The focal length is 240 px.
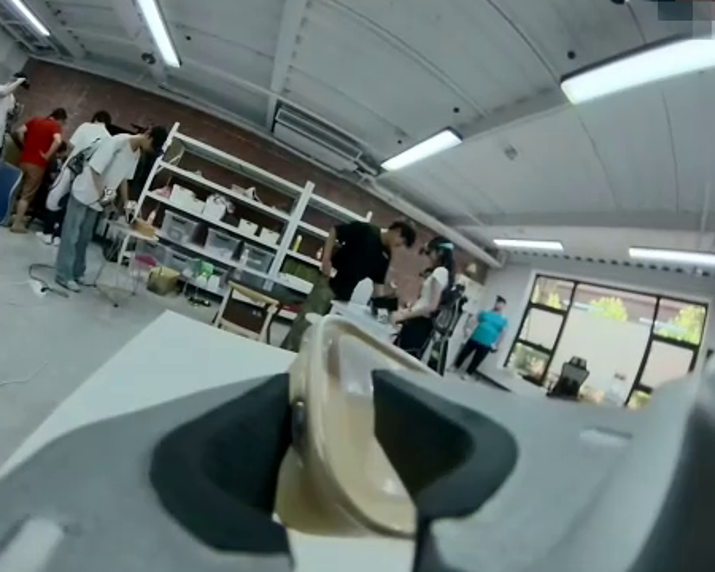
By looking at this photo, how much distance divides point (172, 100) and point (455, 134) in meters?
3.921

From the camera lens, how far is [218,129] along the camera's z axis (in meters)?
2.731

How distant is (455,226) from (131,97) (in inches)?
238.07

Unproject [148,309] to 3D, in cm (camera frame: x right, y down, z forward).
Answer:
(-191.9, 27.0, 174.5)

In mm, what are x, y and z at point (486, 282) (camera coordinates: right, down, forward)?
(3192, -49, 5701)

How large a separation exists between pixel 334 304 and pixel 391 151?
237.7cm

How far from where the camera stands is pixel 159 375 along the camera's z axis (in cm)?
32.8

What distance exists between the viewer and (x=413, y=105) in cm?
202.7

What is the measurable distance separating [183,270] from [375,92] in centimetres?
291.5

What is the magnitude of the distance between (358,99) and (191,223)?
2.402 m

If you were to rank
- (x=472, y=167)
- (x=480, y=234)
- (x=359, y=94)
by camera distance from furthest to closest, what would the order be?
(x=480, y=234) → (x=472, y=167) → (x=359, y=94)

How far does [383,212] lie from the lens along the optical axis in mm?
4140

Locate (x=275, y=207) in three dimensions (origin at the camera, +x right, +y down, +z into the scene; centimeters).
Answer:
(-119.9, -116.3, 327.6)

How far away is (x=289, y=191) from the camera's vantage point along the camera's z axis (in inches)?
119.87

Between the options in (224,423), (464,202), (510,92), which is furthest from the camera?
(464,202)

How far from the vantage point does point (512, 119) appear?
1.562 meters

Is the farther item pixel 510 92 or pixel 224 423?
pixel 510 92

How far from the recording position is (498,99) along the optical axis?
5.152 ft

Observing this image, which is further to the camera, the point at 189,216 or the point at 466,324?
the point at 466,324

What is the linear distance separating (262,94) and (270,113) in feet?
0.928

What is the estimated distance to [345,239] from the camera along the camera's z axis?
207.3 centimetres

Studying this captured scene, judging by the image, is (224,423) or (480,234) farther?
(480,234)

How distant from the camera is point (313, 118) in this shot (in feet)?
8.607
